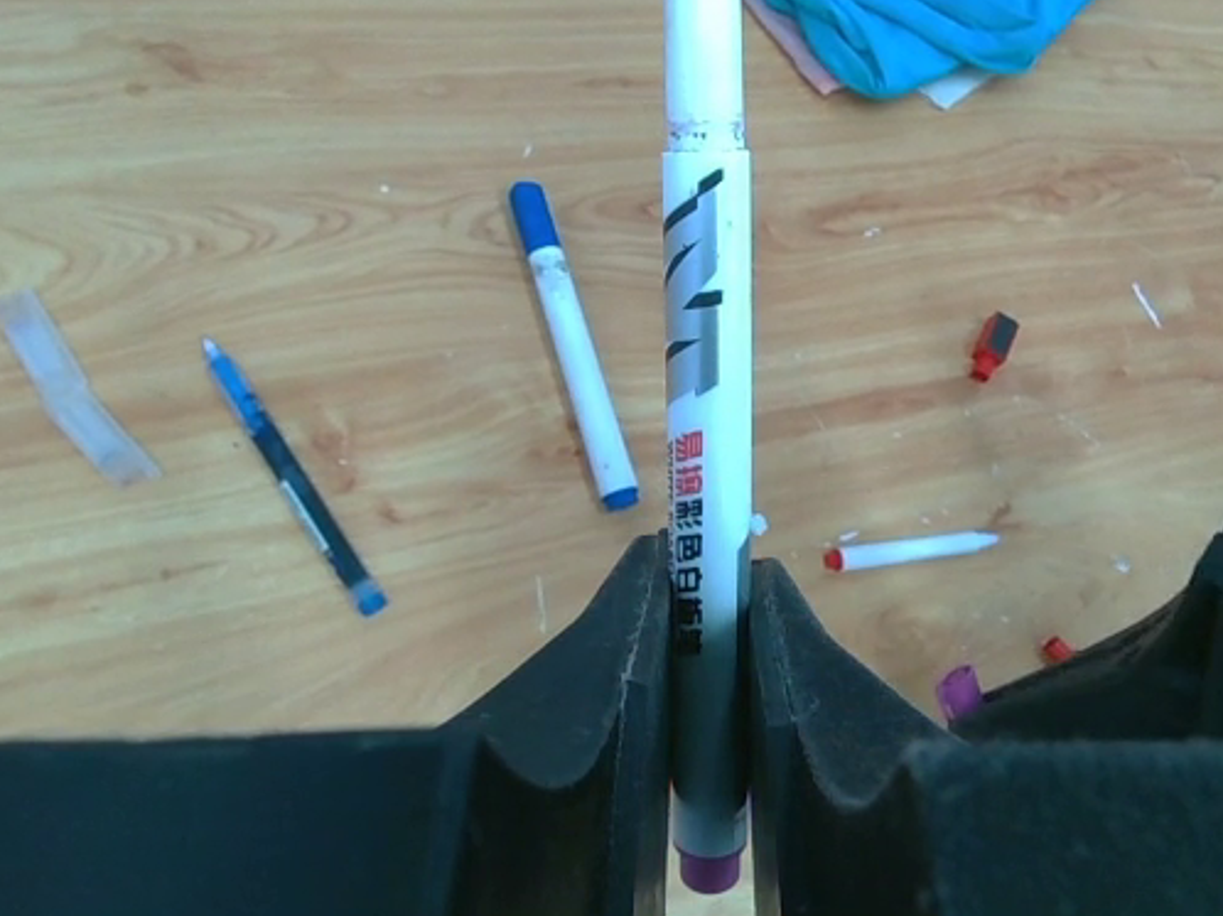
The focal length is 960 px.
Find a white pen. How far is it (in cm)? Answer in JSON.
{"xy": [706, 99], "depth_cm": 10.0}
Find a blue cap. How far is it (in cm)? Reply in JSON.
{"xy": [531, 205], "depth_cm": 40.0}
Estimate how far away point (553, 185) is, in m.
0.421
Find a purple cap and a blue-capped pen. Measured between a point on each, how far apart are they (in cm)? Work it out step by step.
Purple cap: at (710, 877), depth ≈ 12.7 cm
Blue-capped pen: at (241, 399), depth ≈ 34.9 cm
Difference across the image ≈ 18.8 cm
Depth difference = 34.9 - 12.7 = 22.2 cm
Distance = √(difference across the image² + depth difference²) = √(18.8² + 22.2²) = 29.1 cm
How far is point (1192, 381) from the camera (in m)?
0.491
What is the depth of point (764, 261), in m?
0.440
